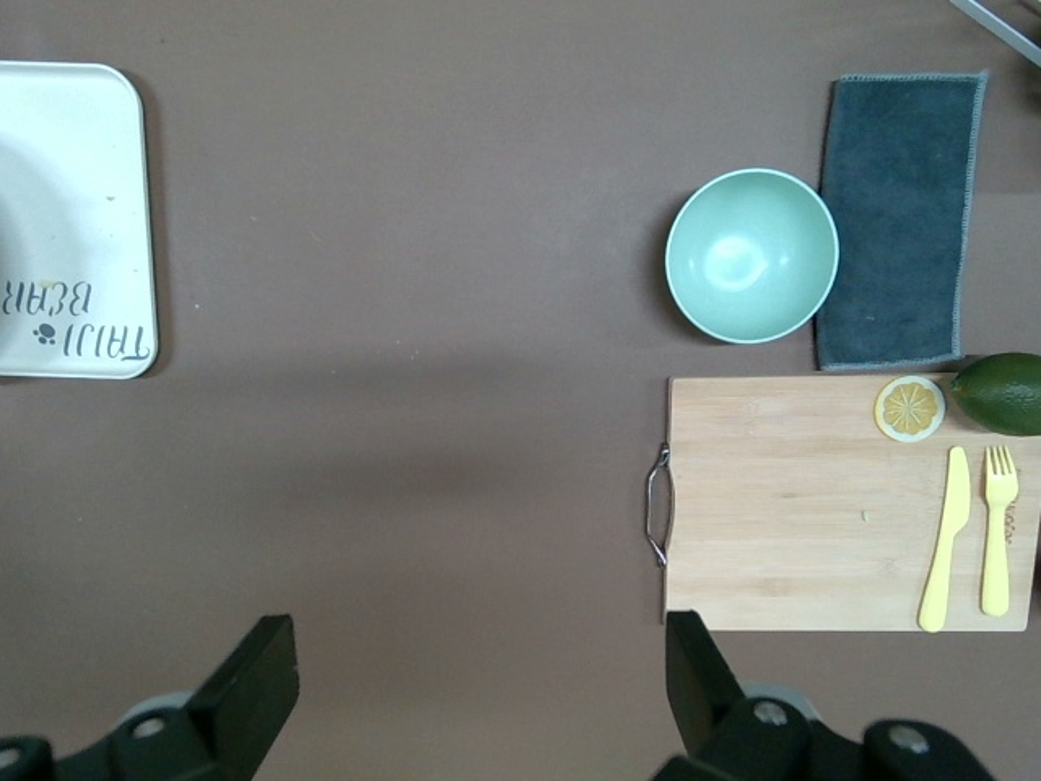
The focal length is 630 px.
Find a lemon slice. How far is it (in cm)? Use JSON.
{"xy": [908, 405], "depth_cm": 53.8}
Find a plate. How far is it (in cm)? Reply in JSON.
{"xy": [77, 283], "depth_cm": 55.7}
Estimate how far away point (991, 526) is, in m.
0.55
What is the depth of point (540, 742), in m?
0.61
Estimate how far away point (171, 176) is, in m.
0.54
